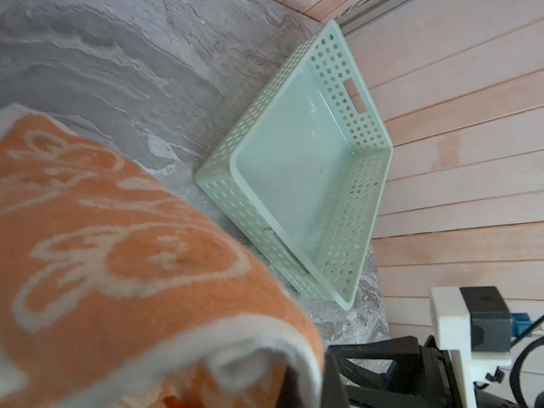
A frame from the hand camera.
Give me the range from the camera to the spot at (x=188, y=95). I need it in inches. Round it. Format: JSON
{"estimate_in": 15}
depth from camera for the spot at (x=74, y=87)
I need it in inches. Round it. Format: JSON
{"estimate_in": 12}
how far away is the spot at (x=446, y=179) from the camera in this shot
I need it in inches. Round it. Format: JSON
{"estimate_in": 23}
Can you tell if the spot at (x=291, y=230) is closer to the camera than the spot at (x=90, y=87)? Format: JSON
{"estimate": false}
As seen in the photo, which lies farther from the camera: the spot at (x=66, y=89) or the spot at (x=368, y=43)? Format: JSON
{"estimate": "spot at (x=368, y=43)"}
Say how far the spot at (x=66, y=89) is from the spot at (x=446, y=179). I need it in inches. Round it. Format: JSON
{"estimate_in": 24}
